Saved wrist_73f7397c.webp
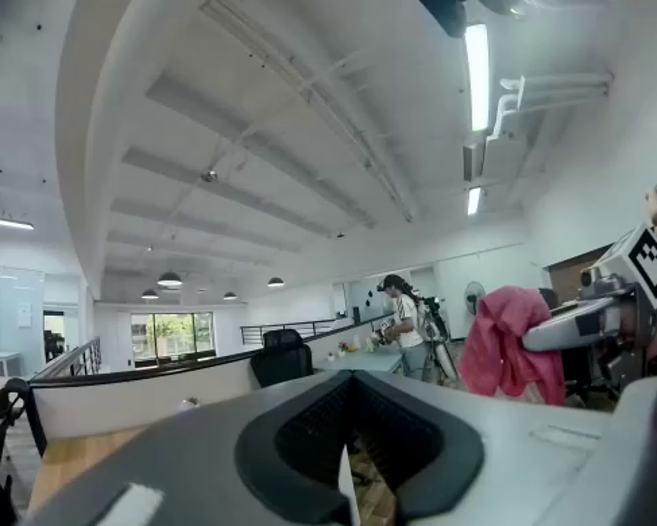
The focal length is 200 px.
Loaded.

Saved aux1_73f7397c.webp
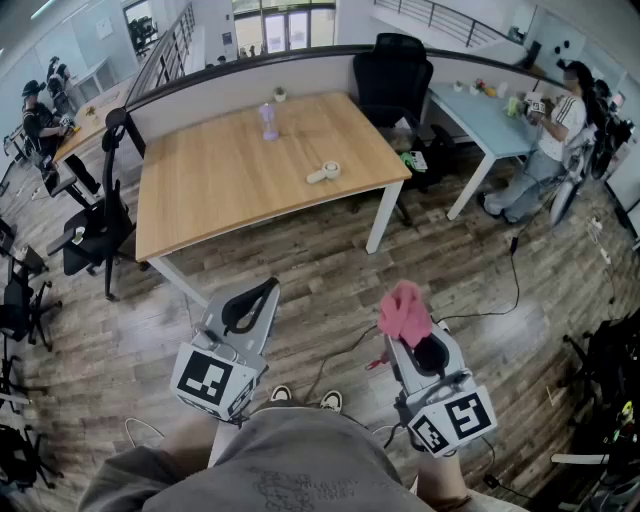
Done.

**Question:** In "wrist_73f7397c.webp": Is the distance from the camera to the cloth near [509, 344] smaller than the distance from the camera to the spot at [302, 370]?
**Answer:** yes

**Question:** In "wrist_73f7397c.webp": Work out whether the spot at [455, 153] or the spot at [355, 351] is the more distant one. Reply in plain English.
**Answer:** the spot at [455, 153]

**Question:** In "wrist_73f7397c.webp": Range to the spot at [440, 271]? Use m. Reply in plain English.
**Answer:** Approximately 4.93 m.

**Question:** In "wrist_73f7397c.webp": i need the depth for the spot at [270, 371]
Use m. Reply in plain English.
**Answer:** Depth: 1.37 m.

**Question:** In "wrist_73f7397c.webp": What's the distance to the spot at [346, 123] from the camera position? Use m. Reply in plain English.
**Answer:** 2.22 m.

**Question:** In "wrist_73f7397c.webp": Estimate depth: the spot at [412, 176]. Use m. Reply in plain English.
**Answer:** I'd estimate 3.66 m.

